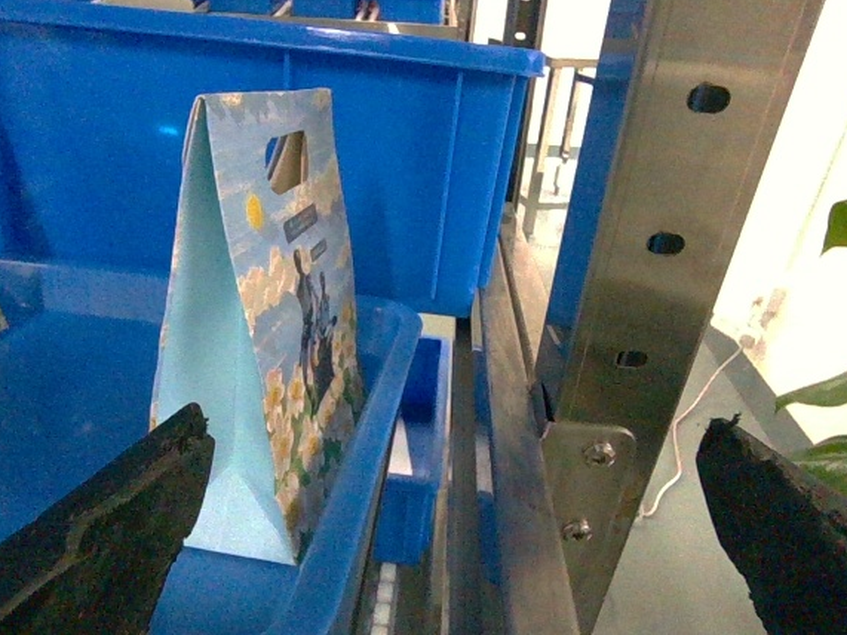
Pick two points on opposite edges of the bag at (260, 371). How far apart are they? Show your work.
Actual size ≈ 17.0 cm
Edges: (237, 554), (298, 91)
Size in pixels = sqrt((298 - 237)^2 + (554 - 91)^2) = 467 px
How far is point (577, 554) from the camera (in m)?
0.285
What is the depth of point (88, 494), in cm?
7.5
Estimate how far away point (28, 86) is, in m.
0.357
